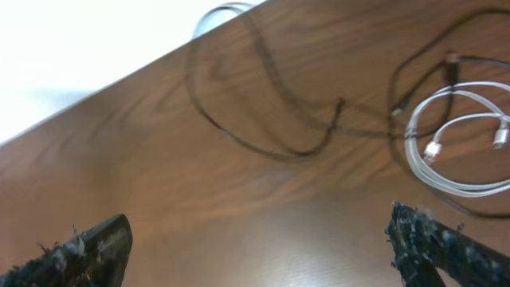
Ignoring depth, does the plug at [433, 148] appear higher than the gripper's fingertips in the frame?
Yes.
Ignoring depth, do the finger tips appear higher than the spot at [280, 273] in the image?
Yes.
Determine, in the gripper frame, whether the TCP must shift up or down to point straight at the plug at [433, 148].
Down.
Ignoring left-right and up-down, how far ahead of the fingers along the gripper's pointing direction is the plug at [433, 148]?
243mm.
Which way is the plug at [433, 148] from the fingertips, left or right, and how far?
243mm right.
